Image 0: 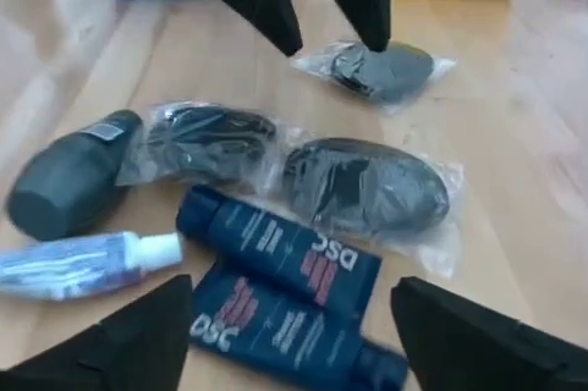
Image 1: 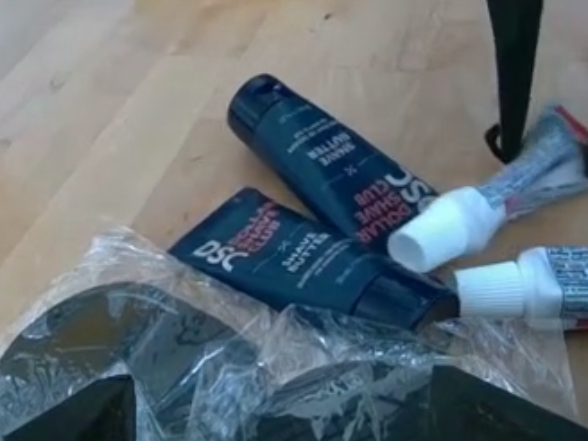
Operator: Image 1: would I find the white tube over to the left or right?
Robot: Right.
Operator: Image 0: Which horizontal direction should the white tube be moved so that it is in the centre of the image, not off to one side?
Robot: Right.
